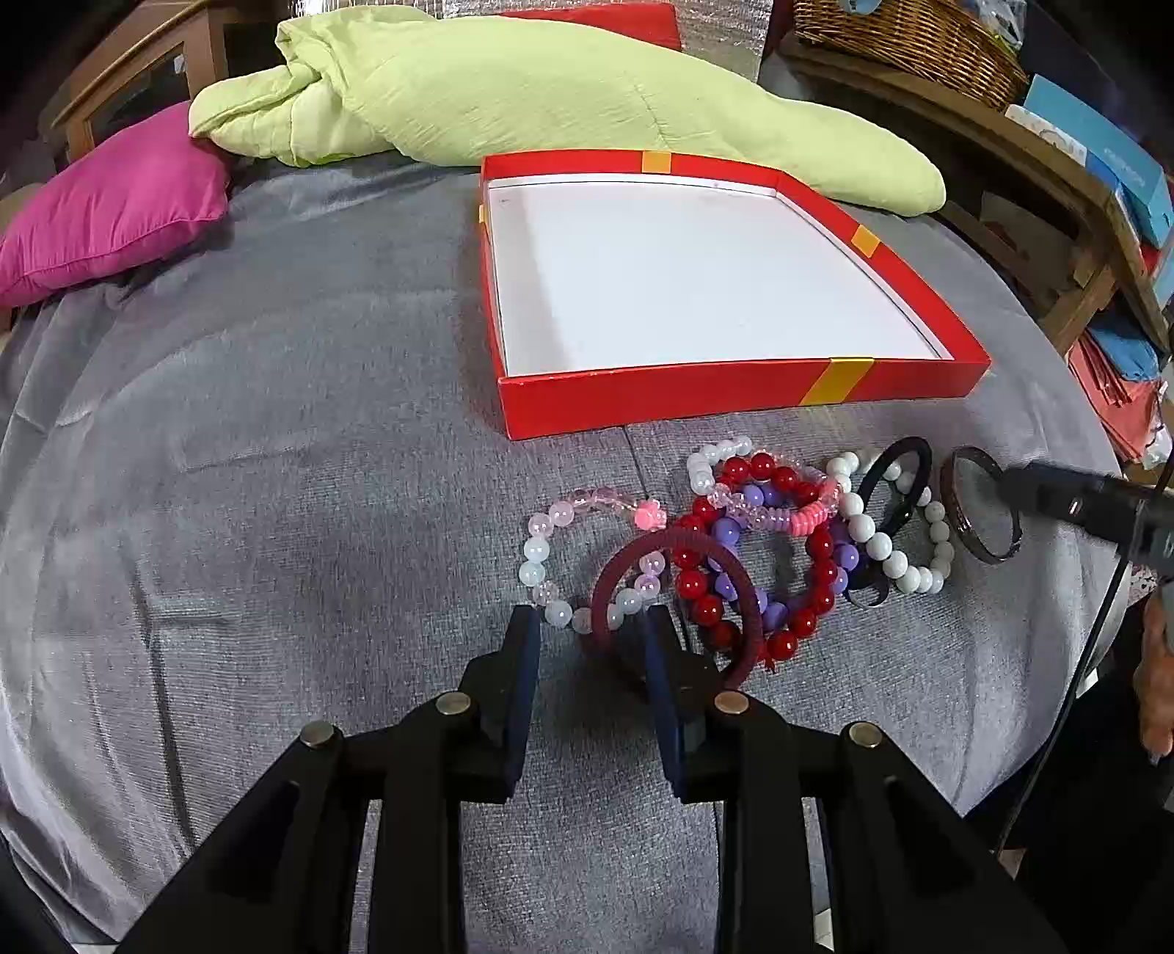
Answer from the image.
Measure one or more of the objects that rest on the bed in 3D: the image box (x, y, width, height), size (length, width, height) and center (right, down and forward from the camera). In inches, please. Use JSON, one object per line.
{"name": "pink white bead bracelet", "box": [686, 435, 158, 101], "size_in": [1.9, 1.5, 1.0], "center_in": [2.2, 0.1, 5.6]}

